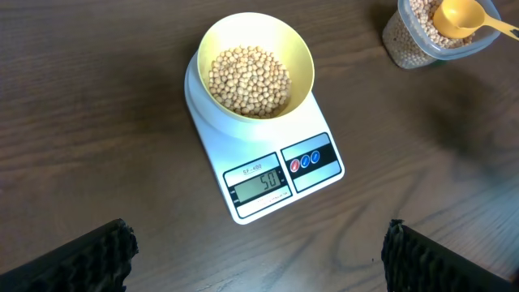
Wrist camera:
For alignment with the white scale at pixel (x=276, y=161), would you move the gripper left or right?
right
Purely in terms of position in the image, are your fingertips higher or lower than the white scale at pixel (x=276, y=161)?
lower
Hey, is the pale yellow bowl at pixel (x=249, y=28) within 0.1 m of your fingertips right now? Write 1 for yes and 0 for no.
0
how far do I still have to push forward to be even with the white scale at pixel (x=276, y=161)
19.8 cm
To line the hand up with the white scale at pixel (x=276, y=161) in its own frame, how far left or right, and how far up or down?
right 1.8 cm, then down 7.9 cm
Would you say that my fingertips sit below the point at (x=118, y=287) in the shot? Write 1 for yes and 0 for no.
0
